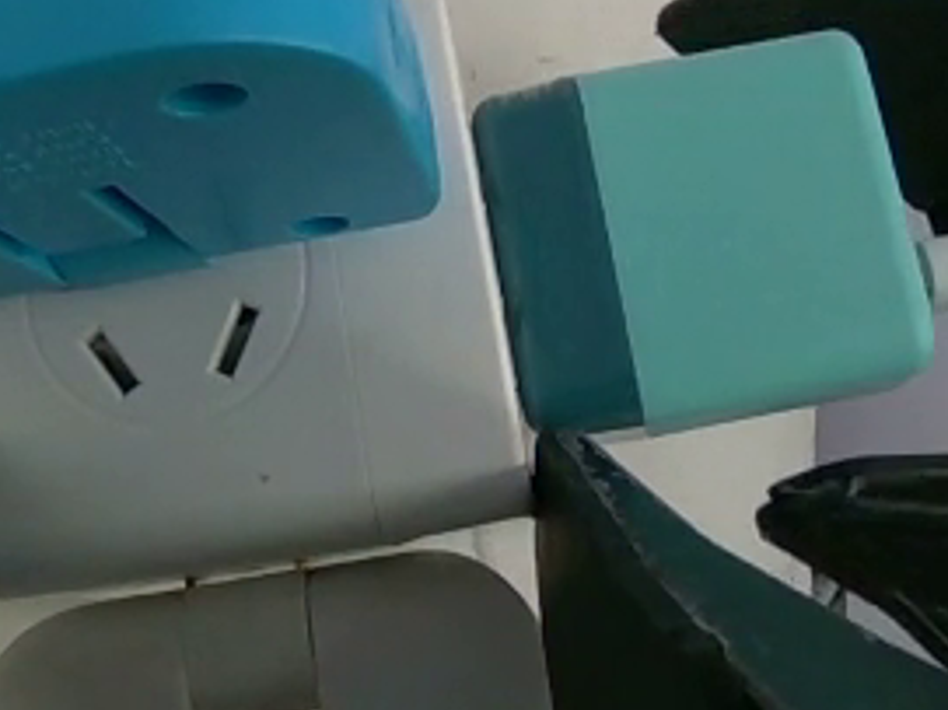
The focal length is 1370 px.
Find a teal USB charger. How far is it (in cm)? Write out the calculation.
Position in the image: (704, 239)
Edge pixels: (672, 62), (737, 412)
Size in pixels = √((737 − 672)² + (412 − 62)²) = 356 px
True size ≈ 4.0 cm
Distance = focal length × true size ÷ size in pixels = 1370 × 4.0 ÷ 356 = 15.4 cm
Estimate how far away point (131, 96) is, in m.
0.10
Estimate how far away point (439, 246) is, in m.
0.14
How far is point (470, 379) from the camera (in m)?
0.14
